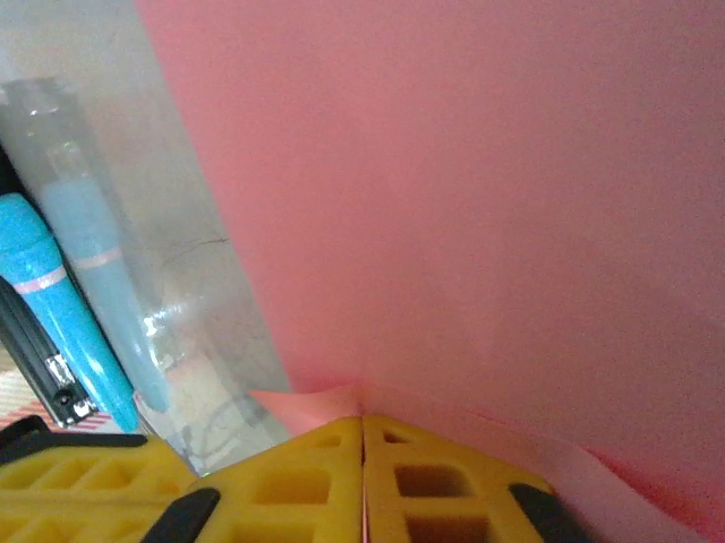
(1) Find out if pixel <125, 235> is farther than 0.28 m from the camera
A) Yes
B) No
Solution: B) No
(2) Find out if pixel <41, 439> is farther than 0.062 m from the camera
A) No
B) Yes
Solution: B) Yes
(3) Find out if pixel <150, 397> is farther than 0.23 m from the camera
A) Yes
B) No
Solution: A) Yes
